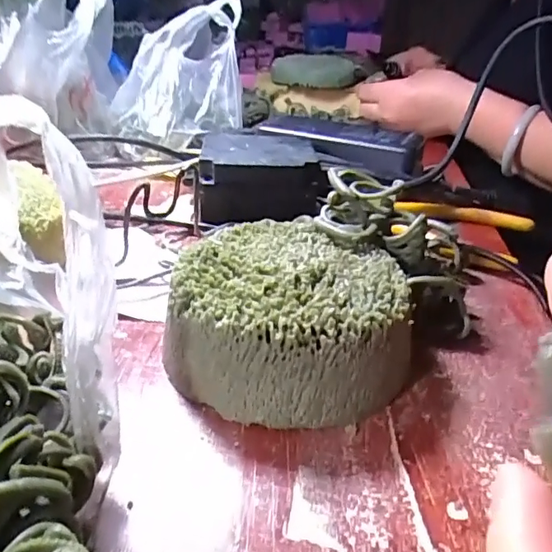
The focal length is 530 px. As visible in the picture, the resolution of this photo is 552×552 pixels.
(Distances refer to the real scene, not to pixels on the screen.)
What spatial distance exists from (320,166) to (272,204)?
0.041 metres

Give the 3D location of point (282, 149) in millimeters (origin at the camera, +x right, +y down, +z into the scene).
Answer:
(4, -88, 367)

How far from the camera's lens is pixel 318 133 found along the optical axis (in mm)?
410

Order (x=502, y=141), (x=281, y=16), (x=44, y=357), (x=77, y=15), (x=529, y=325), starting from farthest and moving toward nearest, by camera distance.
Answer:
(x=281, y=16), (x=502, y=141), (x=77, y=15), (x=529, y=325), (x=44, y=357)

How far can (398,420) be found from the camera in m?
0.211

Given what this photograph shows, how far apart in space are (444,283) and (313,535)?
13.5cm

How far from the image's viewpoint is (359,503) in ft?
0.578

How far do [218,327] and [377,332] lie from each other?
0.060 metres

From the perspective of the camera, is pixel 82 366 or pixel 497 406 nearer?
pixel 82 366

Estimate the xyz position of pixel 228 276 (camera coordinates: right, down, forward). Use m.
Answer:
(-0.020, 0.000, 0.220)

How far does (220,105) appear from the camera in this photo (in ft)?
1.626

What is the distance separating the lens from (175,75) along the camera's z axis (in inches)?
18.42

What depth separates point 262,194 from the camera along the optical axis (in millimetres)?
347

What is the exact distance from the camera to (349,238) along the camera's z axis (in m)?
0.247

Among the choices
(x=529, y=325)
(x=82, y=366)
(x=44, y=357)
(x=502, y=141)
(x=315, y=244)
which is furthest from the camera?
(x=502, y=141)

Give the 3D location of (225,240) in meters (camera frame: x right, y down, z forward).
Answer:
(-0.023, -0.017, 0.246)

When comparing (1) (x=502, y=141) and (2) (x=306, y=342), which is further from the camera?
(1) (x=502, y=141)

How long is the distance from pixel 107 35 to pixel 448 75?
1.133 feet

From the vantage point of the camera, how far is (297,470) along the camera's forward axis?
18.7 cm

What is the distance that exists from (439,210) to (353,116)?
307 mm

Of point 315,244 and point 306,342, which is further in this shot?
point 315,244

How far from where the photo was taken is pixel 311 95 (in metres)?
0.646

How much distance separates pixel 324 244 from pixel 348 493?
11.1 cm
